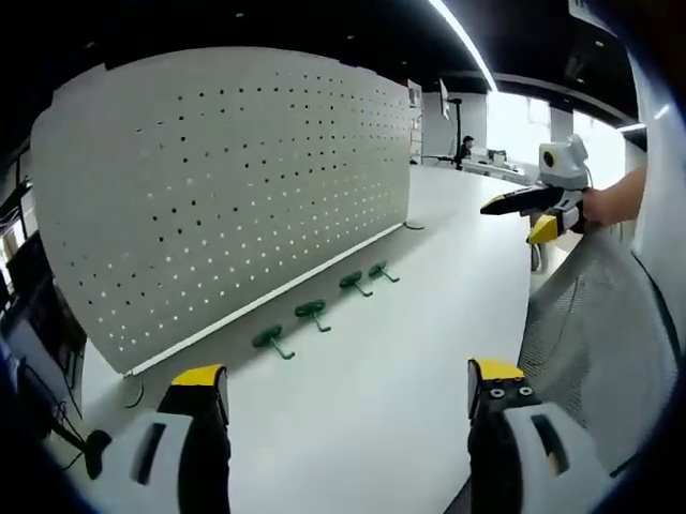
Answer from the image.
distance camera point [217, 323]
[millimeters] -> 285 mm
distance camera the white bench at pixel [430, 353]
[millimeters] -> 243 mm
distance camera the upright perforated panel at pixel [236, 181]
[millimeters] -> 247 mm
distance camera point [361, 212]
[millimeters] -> 452 mm
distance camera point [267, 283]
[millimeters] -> 337 mm
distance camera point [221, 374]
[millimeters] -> 89 mm
